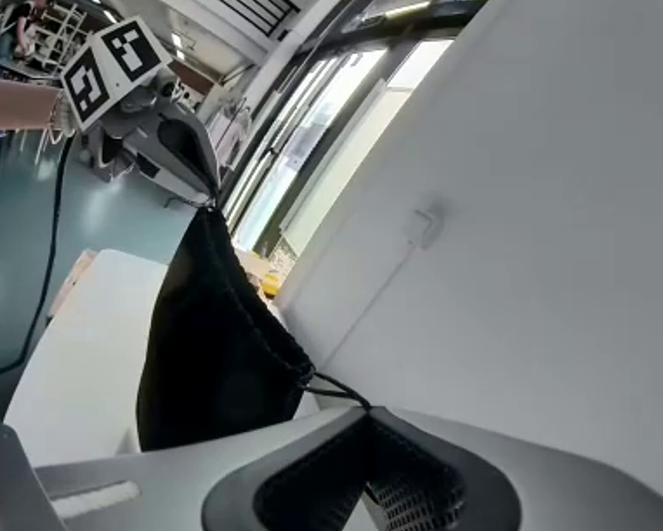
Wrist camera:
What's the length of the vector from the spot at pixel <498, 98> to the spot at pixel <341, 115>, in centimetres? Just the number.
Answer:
143.2
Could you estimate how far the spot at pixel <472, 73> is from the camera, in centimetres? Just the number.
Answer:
67.4
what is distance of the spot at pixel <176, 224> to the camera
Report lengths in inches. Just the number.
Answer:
126.2
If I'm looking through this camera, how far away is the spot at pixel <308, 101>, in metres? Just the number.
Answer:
2.369
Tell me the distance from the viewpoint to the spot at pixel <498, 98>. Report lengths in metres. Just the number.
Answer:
0.586
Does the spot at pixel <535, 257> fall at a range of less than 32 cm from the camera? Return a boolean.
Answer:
false
